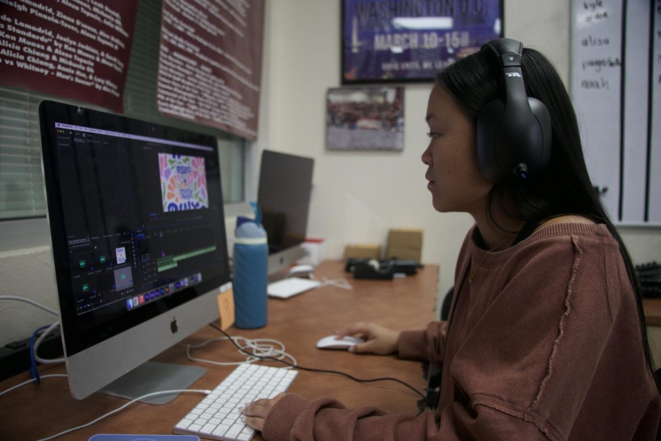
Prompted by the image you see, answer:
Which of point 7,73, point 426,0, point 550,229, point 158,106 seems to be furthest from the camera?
point 426,0

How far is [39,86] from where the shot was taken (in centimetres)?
95

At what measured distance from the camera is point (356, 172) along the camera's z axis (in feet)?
7.33

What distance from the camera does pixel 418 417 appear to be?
0.62m

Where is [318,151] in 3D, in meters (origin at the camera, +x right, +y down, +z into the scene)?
(-0.07, -0.36, 2.26)

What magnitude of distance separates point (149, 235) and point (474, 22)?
190cm

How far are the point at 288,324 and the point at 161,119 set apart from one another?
0.92m

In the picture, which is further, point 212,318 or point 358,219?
point 358,219

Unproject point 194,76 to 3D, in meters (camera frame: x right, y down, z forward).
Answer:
(-0.49, -0.51, 1.54)

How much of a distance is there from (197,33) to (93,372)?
1275mm

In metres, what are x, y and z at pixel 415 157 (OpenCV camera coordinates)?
(0.43, -0.32, 2.17)

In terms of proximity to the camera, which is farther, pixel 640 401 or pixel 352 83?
pixel 352 83

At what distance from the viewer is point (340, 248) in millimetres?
2291

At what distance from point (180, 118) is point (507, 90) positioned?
1.15 meters

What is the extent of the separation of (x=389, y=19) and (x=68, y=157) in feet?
6.17

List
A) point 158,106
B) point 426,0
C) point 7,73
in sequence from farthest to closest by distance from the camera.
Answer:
point 426,0
point 158,106
point 7,73

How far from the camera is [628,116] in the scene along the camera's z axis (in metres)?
1.96

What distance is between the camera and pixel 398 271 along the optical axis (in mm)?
1918

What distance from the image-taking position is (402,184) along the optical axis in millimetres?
2193

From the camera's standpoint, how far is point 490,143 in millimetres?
669

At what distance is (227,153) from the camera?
6.84 ft

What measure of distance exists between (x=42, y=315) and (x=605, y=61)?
2.34m
